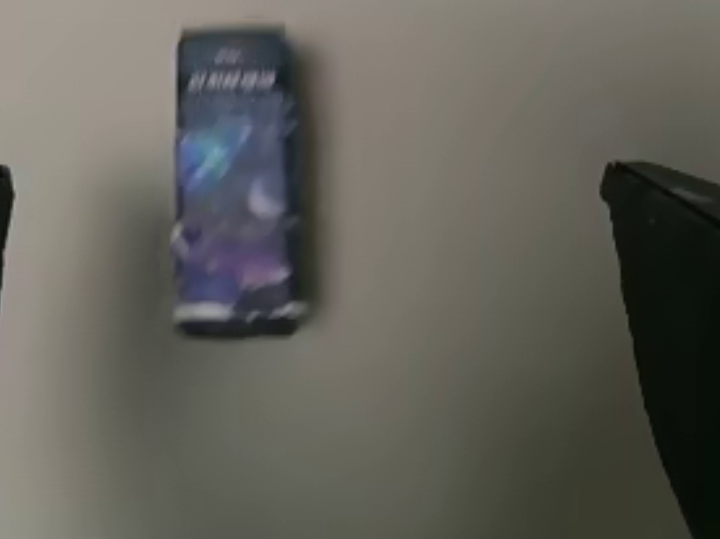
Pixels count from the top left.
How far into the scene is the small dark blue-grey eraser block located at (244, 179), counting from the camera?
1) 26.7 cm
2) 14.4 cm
2
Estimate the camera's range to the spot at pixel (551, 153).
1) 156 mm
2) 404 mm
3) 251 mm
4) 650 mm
1
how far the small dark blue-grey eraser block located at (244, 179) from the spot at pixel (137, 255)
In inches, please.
0.8 in.
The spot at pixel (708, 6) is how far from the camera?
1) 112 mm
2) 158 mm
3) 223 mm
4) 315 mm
2
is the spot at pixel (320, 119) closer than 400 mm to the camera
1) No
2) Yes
2
